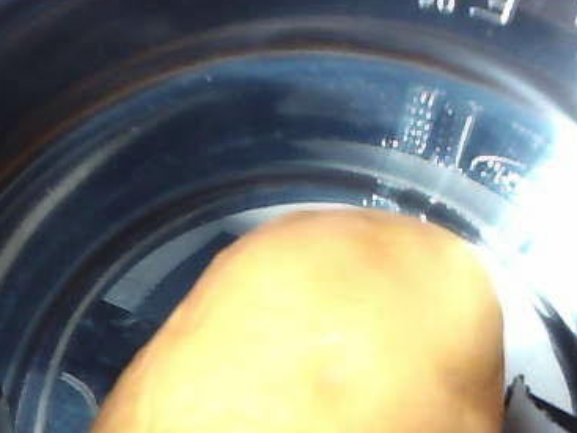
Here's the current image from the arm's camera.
Depth-wise, how much farther is the surface at (x=143, y=312) than the surface at (x=43, y=11)? Roughly is fine.
~4 centimetres
The potato at (x=293, y=427) and the surface at (x=433, y=87): which of them is farther from the lens?
the surface at (x=433, y=87)
Find the distance between the surface at (x=407, y=200) and the camera. Roughly is fine.
~17 centimetres
which of the surface at (x=310, y=19) and the surface at (x=29, y=405) does the camera see from farther away
the surface at (x=29, y=405)
